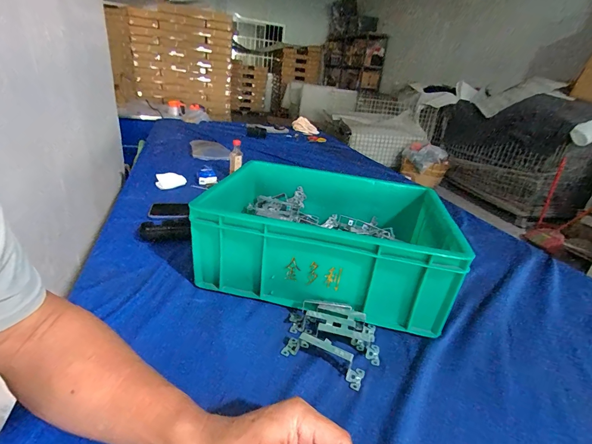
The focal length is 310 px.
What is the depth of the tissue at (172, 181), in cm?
88.1
